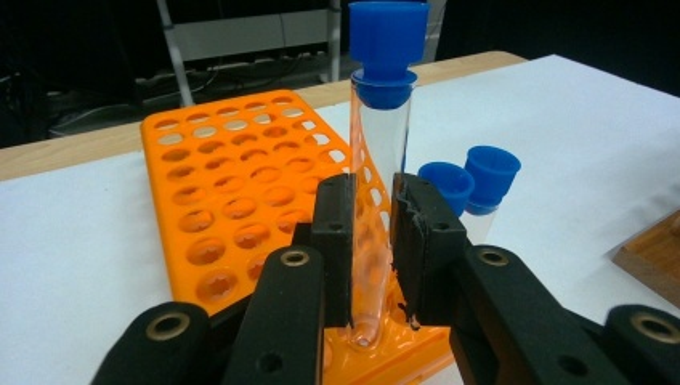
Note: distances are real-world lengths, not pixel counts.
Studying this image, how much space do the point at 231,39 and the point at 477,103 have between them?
4.685 feet

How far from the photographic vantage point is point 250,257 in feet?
0.535

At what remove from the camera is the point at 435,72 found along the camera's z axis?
526mm

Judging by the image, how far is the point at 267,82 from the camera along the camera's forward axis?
1.929 metres

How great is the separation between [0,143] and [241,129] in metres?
1.318

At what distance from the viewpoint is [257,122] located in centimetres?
25.9

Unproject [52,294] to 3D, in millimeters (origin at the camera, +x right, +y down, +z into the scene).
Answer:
(-165, 58, 198)

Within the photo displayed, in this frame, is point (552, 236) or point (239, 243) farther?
point (552, 236)

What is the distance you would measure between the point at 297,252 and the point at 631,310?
6.1 centimetres

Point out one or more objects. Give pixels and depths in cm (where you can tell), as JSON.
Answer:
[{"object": "orange rack", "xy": [233, 199], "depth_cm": 19.4}, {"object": "clear tube", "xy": [377, 161]}]

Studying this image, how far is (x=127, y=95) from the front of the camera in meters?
1.428

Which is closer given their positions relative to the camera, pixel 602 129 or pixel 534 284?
pixel 534 284

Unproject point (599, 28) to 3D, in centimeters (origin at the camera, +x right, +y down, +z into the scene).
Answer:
(66.9, -42.7, 89.3)

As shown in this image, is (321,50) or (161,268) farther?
(321,50)

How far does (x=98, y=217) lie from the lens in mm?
246

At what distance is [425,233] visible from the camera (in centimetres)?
7.4

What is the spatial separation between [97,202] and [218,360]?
25.0 cm

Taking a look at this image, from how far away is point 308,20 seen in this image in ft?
5.407
